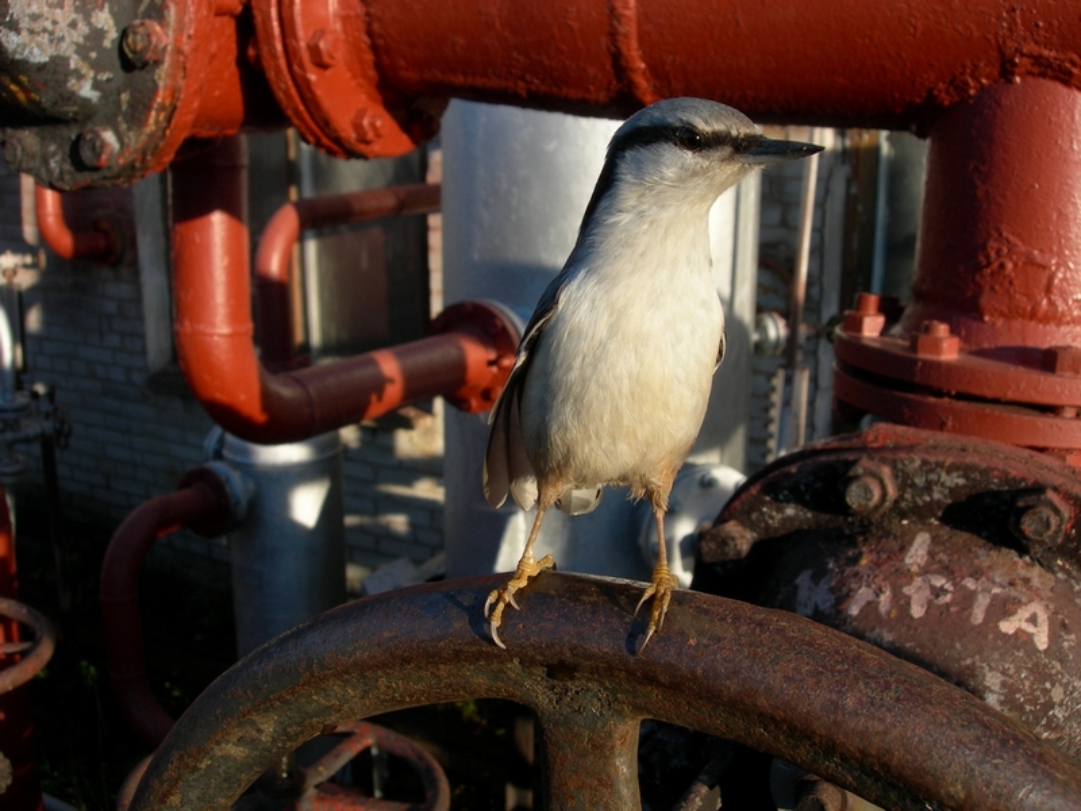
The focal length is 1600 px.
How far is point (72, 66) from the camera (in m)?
0.36
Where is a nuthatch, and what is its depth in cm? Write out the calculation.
Pixel: (626, 334)
Endpoints: (504, 646), (707, 103)
Span in the image = √((707 - 504)² + (646 - 103)²) = 580 px
Actual span ≈ 12.0 cm
Distance from the camera = focal length · actual span / span in the image = 1600 · 12.0 / 580 = 33.1 cm
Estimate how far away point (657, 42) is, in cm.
34.8
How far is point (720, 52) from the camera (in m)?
0.34
